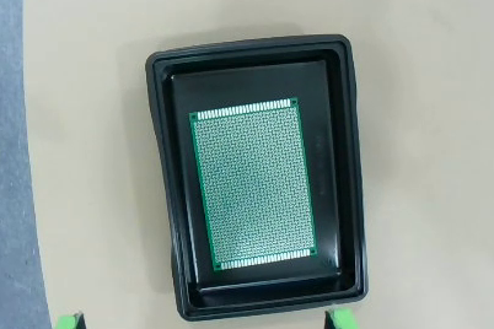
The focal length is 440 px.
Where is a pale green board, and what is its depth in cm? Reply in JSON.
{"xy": [251, 185], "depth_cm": 32.4}
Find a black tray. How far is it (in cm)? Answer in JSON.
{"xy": [170, 193], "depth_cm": 29.4}
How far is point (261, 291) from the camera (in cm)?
32.4
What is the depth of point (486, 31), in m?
0.306
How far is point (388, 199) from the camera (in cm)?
32.6
